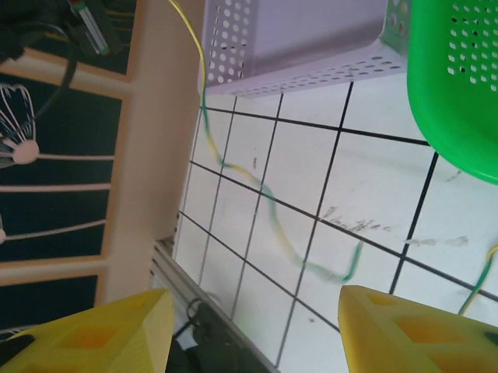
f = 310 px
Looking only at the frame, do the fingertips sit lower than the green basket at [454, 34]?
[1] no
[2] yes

[2]

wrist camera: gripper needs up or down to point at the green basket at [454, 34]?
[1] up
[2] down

[1]

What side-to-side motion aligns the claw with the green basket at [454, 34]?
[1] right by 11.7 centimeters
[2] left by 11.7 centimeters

[1]

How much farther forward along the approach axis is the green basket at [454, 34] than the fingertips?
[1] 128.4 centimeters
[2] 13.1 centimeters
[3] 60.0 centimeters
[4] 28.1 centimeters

[2]

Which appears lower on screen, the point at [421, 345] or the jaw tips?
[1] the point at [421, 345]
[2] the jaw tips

[1]

